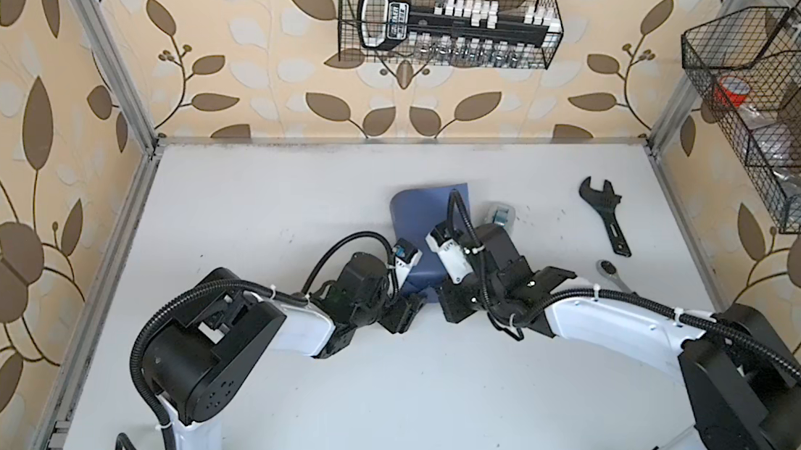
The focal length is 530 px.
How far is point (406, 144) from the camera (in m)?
1.255
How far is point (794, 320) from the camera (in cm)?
87.8
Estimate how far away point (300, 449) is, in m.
0.913
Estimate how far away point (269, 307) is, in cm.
53.6
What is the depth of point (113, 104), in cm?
113.6
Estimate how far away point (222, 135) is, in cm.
125.4
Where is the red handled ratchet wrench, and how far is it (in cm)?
(604, 266), 100.3 cm
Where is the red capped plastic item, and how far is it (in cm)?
(731, 86), 89.5 cm
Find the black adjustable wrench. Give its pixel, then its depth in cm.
(605, 200), 110.7 cm
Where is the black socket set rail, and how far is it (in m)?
(388, 17), 0.851 m
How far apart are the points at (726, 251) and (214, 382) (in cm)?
100.5
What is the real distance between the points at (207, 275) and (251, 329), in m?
0.079
